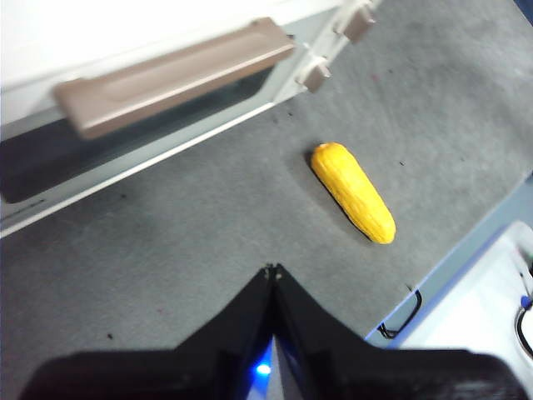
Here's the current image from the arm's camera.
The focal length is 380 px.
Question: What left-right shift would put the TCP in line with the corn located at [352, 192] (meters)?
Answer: About 0.087 m right.

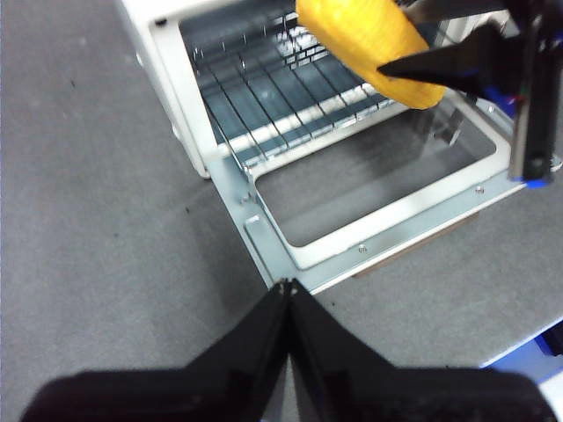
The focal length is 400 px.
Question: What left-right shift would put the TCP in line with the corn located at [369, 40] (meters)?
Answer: About 0.055 m right.

